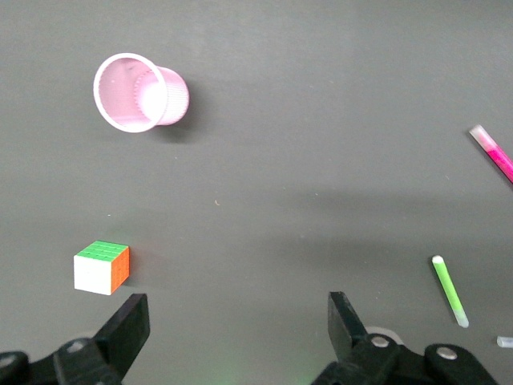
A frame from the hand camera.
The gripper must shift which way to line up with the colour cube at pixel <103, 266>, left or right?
left

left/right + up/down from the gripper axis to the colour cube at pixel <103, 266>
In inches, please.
left 9.0 inches, then down 2.9 inches

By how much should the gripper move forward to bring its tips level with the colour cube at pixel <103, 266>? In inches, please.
12.0 inches

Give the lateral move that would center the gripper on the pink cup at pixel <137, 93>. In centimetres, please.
left 16.0 centimetres

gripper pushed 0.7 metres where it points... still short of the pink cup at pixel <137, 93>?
no

